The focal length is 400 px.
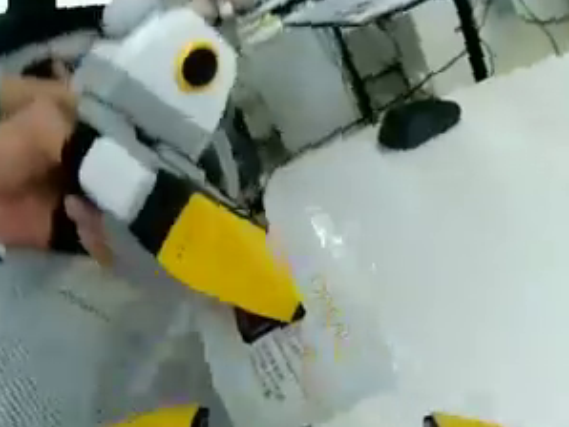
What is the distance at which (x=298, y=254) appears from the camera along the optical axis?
0.421 ft

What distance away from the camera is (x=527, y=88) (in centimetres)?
40.6

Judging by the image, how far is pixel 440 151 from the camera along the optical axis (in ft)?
1.222

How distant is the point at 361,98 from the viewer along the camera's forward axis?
1.663 m

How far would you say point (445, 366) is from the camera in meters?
0.197

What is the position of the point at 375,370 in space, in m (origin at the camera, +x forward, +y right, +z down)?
(0.101, 0.024, 0.042)

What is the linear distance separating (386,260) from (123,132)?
0.203 metres

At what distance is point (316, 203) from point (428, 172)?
112 millimetres

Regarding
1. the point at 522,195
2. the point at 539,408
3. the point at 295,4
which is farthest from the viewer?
the point at 295,4

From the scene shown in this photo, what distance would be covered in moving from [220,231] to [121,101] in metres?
0.097

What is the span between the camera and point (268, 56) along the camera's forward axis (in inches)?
65.25

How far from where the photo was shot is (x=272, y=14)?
1.333m

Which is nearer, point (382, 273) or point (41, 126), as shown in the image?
point (41, 126)

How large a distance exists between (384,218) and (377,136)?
0.158m

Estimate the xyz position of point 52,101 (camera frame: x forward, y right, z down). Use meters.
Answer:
(0.176, -0.118, -0.058)

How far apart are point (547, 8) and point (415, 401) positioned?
3.702 meters

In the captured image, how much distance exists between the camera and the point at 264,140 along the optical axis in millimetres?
2547

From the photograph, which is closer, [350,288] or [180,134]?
[350,288]

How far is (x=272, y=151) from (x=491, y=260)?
7.076ft

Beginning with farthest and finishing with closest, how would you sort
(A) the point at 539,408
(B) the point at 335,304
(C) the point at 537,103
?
(C) the point at 537,103
(A) the point at 539,408
(B) the point at 335,304

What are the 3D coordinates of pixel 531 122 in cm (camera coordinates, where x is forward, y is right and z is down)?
(34.7, 24.8, -9.5)

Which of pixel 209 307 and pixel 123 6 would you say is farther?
pixel 123 6

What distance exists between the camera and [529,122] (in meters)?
0.349
